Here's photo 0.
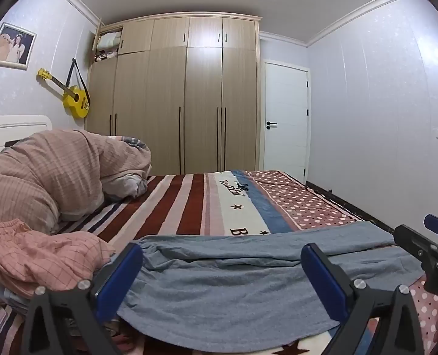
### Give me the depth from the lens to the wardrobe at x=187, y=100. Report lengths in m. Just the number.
1.96

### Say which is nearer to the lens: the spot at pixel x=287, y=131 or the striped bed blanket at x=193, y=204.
striped bed blanket at x=193, y=204

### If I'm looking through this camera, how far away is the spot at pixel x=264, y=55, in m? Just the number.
2.42

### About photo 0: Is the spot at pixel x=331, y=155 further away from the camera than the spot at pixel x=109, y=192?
yep

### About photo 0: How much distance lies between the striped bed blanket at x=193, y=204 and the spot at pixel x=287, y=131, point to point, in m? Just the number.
2.45

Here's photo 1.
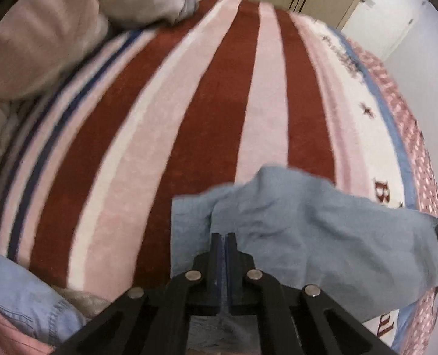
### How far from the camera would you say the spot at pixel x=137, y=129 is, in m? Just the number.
0.21

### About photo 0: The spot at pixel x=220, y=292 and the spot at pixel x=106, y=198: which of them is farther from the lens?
spot at pixel x=106, y=198

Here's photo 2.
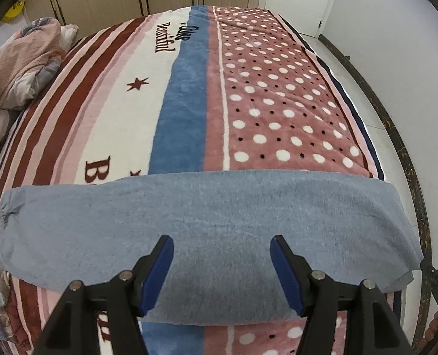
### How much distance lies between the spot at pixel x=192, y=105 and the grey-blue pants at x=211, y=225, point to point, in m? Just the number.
0.20

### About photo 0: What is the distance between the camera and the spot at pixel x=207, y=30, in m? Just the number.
1.76

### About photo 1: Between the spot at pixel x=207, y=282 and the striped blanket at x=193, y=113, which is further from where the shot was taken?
striped blanket at x=193, y=113

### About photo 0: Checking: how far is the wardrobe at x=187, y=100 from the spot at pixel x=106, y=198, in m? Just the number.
1.51

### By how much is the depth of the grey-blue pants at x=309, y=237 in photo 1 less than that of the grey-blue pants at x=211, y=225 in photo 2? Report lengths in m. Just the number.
0.04

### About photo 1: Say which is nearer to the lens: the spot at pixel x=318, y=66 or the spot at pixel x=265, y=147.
spot at pixel x=265, y=147

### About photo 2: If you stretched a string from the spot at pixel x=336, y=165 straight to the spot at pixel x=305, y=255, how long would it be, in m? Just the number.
0.15

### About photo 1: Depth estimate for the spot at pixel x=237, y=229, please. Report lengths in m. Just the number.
0.16

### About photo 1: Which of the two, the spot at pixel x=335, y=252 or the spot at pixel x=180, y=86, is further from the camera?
spot at pixel x=180, y=86

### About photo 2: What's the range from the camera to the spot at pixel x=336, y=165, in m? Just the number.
0.25

